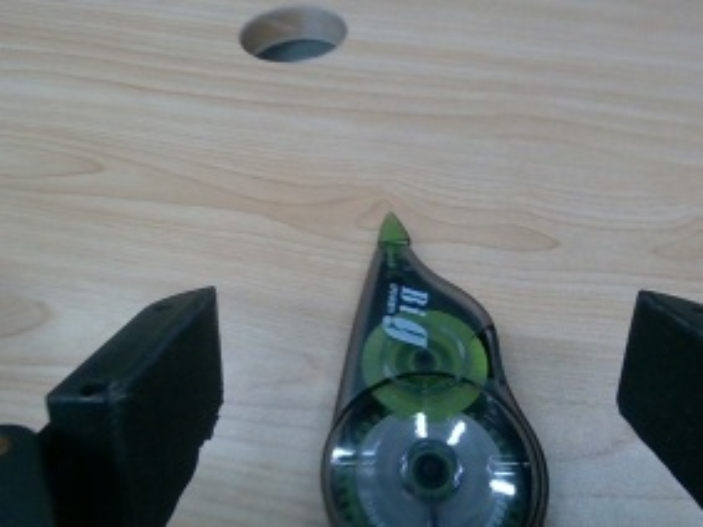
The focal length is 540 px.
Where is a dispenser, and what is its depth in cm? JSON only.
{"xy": [430, 468], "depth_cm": 11.7}
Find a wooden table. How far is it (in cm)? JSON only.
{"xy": [90, 150], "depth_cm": 20.5}
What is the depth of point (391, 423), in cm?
12.4
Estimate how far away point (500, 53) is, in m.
0.234
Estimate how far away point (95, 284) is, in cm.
16.7
